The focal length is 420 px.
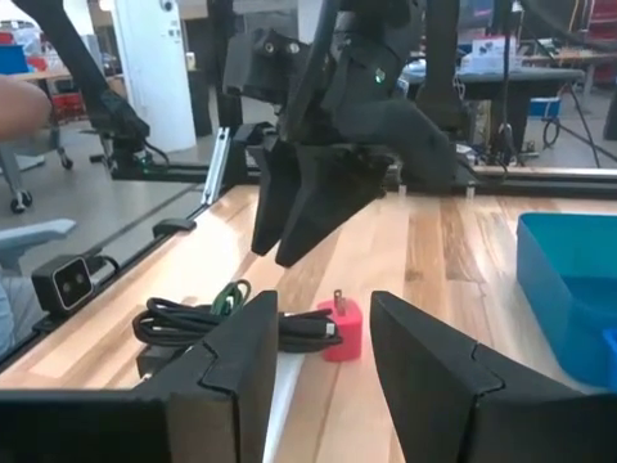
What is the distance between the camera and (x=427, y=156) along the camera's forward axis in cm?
22.2

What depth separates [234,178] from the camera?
79.0cm

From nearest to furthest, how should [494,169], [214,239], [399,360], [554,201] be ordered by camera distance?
[399,360]
[214,239]
[554,201]
[494,169]

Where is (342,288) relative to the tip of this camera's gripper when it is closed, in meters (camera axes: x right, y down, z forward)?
(0.031, 0.042, 0.342)

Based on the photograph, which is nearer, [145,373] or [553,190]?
[145,373]

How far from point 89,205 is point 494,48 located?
298.9 cm

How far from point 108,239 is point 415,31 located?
2671 millimetres

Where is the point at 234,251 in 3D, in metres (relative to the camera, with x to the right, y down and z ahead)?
(-0.097, 0.026, 0.540)

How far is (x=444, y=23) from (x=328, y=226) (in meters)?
0.441

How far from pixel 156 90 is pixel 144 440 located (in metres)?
4.641

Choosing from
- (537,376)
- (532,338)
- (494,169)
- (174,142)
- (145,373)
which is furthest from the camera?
(174,142)

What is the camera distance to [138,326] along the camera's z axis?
26.2 centimetres

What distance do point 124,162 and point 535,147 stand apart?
13.174 ft

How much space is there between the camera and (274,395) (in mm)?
272

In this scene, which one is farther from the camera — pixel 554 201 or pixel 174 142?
pixel 174 142

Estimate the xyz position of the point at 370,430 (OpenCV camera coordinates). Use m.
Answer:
(0.042, 0.136, 0.284)

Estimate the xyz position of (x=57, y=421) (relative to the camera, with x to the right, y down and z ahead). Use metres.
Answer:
(-0.022, 0.016, 0.034)

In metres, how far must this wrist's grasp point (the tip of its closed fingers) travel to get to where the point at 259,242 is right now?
0.191

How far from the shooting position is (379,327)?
98mm

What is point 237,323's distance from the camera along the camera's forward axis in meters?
0.082

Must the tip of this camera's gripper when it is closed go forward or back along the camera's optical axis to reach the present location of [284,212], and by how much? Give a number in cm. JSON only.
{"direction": "forward", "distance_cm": 19.7}

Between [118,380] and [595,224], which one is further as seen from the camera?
[595,224]

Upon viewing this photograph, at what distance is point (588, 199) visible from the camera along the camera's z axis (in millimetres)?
669

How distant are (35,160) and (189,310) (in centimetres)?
464.0

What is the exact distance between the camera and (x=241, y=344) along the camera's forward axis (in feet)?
0.239

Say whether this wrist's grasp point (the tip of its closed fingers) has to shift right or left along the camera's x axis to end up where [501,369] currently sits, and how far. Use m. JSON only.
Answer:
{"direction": "right", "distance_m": 0.026}

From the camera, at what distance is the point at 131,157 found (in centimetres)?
84.9
